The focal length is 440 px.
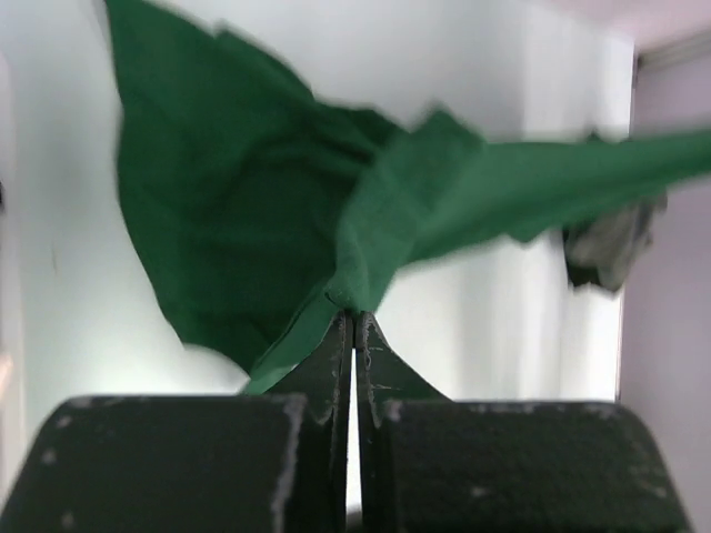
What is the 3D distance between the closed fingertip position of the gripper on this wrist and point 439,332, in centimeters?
45.9

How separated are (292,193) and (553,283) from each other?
0.460 m

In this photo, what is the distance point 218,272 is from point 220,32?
0.236 m

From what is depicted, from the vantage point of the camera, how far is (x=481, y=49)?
593mm

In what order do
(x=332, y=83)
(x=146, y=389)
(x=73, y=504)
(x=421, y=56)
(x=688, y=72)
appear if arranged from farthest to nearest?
(x=688, y=72) > (x=421, y=56) > (x=332, y=83) > (x=146, y=389) > (x=73, y=504)

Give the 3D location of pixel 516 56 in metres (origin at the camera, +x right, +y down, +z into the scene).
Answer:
(0.228, -0.311, 0.626)

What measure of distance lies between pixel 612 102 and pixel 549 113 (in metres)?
0.172

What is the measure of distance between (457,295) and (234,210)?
322mm

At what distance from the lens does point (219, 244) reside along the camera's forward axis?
1.422 ft

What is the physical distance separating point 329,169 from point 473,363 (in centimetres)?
34.7

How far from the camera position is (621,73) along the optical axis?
0.752 metres

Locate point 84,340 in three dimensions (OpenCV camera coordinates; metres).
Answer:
(-0.249, 0.064, 0.391)

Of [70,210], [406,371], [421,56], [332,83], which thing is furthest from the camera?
[421,56]

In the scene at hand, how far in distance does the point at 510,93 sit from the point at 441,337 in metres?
0.364

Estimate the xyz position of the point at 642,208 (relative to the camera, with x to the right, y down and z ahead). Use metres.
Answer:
(0.461, -0.101, 0.700)

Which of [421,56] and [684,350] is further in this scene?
[684,350]

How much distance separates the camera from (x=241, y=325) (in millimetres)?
448

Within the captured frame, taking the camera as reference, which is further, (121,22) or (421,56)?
(421,56)

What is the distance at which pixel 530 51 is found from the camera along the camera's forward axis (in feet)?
2.097

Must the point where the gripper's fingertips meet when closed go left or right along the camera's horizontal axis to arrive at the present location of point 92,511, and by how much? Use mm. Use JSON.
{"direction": "left", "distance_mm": 17}

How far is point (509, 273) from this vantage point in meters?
0.648

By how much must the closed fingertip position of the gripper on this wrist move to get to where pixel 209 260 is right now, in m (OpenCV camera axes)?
(-0.147, -0.027, 0.280)

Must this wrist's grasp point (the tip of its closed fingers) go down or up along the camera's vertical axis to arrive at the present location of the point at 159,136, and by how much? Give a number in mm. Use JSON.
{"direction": "up", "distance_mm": 142}

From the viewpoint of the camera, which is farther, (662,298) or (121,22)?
(662,298)

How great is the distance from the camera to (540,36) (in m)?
0.648

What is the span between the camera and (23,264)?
1.197 ft

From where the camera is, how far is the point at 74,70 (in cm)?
37.2
